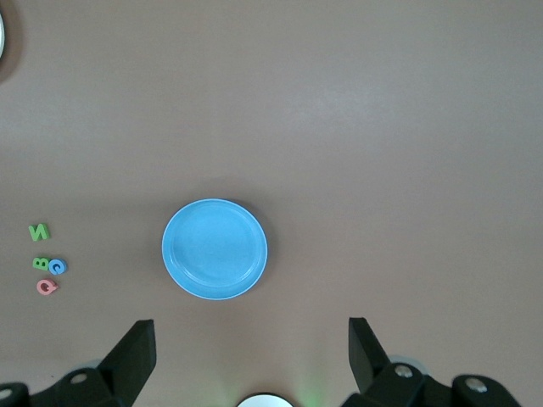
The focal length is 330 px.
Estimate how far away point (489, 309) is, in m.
0.645
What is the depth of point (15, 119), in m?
0.608
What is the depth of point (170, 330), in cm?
67.5
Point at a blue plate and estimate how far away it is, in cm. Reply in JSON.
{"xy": [214, 241], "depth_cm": 63.2}
